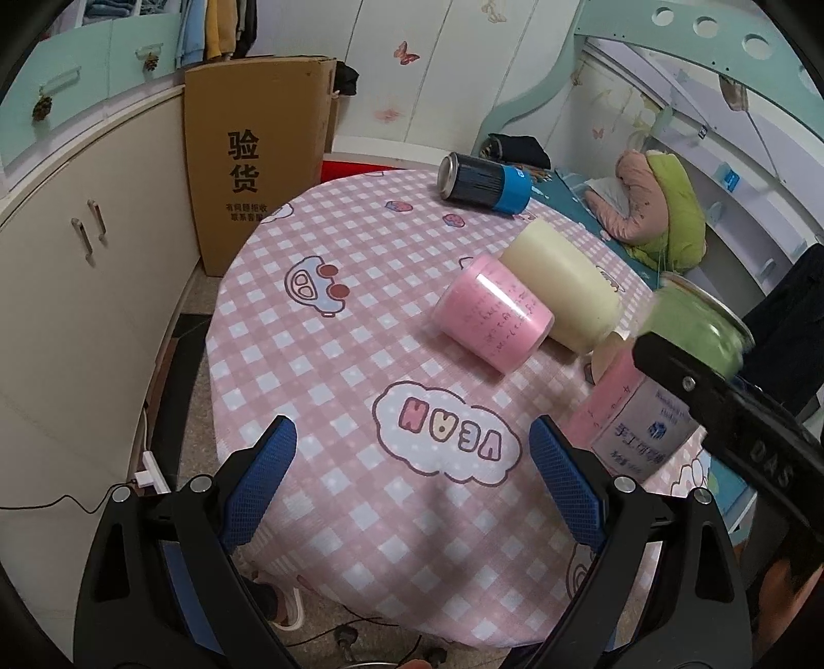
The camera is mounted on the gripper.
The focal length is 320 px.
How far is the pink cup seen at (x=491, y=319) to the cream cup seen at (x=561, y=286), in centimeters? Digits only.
7.3
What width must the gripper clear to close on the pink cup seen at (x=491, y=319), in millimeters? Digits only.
67
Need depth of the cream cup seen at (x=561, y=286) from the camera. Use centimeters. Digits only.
21.7
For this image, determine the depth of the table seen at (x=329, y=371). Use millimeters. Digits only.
192
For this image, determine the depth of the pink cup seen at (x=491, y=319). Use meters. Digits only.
0.190
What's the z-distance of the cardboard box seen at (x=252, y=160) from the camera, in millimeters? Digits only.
774
